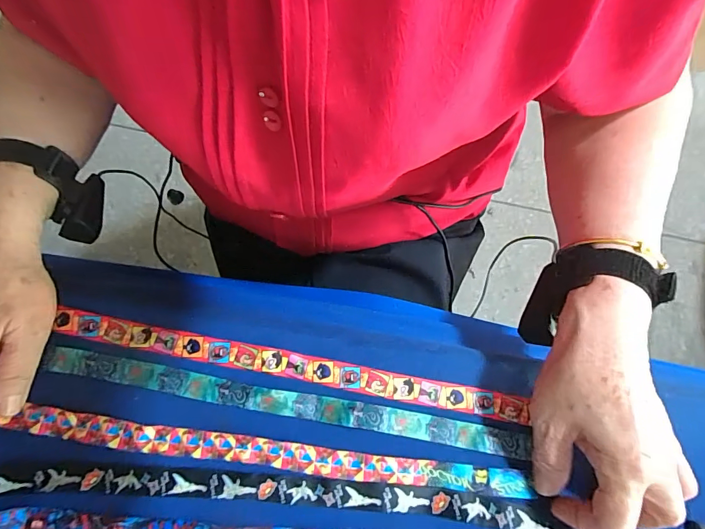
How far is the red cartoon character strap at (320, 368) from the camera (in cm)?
31.3
